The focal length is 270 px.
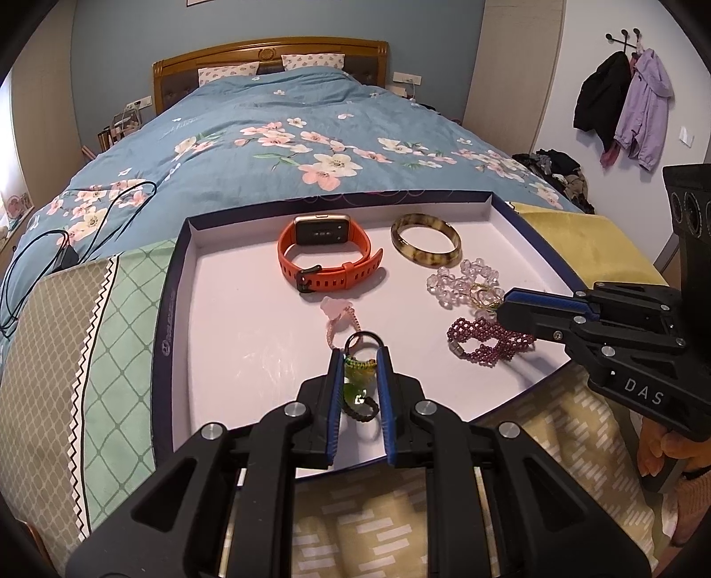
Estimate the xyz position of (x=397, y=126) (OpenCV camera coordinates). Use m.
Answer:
(0.141, -0.588, 0.875)

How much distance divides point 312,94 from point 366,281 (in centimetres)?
151.1

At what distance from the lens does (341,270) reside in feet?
0.561

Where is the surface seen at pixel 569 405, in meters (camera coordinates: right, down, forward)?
(0.145, 0.082, 0.133)

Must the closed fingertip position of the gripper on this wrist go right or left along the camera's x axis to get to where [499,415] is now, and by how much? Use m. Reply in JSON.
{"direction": "right", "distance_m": 0.082}

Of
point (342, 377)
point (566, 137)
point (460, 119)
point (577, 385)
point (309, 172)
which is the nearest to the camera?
point (342, 377)

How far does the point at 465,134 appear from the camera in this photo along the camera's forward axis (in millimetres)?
912

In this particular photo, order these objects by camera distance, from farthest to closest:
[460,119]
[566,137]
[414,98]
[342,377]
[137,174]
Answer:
[460,119]
[414,98]
[566,137]
[137,174]
[342,377]

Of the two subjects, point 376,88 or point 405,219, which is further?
point 376,88

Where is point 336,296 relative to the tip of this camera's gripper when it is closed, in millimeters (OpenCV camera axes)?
(-14, -28, 48)

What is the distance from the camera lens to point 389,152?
670mm

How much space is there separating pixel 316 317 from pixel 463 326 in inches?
3.69

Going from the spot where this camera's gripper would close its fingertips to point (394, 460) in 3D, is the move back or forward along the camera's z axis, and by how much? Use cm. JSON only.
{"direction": "back", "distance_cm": 6.4}

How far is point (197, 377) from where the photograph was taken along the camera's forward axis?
129 millimetres

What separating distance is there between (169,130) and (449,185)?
3.160ft

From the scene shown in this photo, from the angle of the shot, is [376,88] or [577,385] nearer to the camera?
[577,385]

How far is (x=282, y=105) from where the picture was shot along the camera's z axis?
974 millimetres

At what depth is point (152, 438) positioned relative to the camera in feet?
0.245

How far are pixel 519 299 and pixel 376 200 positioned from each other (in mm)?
145

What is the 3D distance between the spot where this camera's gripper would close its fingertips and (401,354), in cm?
3.5

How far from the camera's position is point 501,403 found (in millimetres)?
134

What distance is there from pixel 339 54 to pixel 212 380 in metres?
2.138

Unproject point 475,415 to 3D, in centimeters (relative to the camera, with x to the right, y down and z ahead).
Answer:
(6.5, 7.1, 13.0)

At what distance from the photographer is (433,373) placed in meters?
0.147

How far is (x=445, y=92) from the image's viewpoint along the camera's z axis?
1.935 meters

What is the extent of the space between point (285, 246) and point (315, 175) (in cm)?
27.4

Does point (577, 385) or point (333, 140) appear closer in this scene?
point (577, 385)
